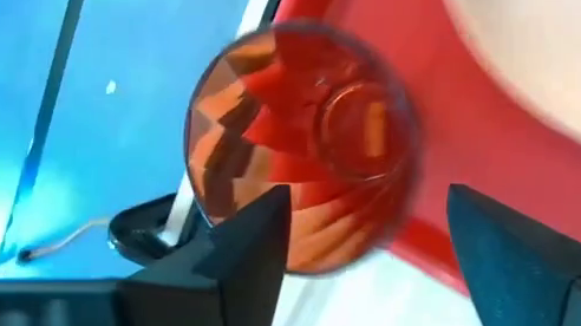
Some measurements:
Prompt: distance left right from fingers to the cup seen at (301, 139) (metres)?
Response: 0.023 metres left, approximately.

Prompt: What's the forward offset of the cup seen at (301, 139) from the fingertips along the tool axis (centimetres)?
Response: Close to 3.0 centimetres.

